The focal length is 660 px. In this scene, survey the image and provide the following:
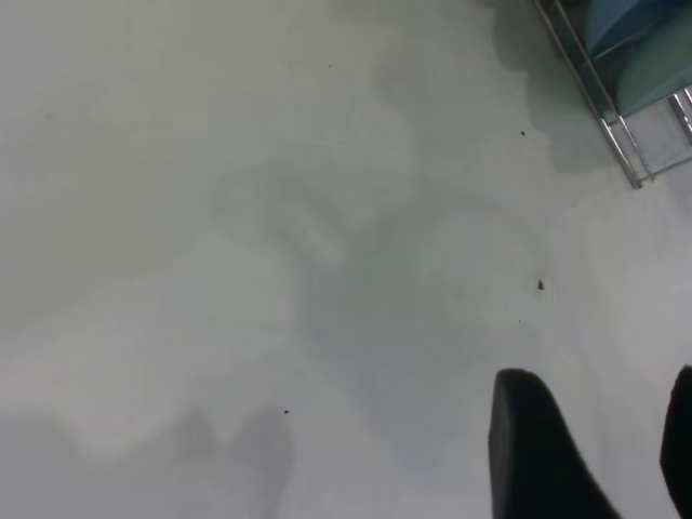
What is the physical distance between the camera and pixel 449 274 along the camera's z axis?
284mm

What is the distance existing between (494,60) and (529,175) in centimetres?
6.2

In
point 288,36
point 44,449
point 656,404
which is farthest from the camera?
point 656,404

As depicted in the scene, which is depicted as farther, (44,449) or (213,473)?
(213,473)

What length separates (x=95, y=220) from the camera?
0.685 ft

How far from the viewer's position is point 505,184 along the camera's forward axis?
0.317 metres

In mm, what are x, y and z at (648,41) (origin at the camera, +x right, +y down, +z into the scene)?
(139, -107, 316)

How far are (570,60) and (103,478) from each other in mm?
314

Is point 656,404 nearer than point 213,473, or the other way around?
point 213,473

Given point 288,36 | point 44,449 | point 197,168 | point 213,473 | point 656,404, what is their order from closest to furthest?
point 44,449 → point 213,473 → point 197,168 → point 288,36 → point 656,404

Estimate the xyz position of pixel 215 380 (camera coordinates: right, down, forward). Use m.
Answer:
(-0.045, 0.037, 0.217)

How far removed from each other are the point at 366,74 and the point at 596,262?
154mm

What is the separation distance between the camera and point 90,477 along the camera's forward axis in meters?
0.191

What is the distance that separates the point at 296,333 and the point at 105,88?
105 millimetres

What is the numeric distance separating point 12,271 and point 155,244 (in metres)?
0.042

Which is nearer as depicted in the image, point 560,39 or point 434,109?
point 434,109

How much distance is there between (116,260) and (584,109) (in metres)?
0.270

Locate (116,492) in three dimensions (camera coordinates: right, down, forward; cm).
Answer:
(-6.9, 6.5, 19.3)

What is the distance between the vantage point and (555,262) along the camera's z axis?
1.062ft

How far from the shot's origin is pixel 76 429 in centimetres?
19.2

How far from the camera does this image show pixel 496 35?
34.2 cm

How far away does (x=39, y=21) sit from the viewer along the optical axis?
0.704ft

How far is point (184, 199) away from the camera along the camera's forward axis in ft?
0.743
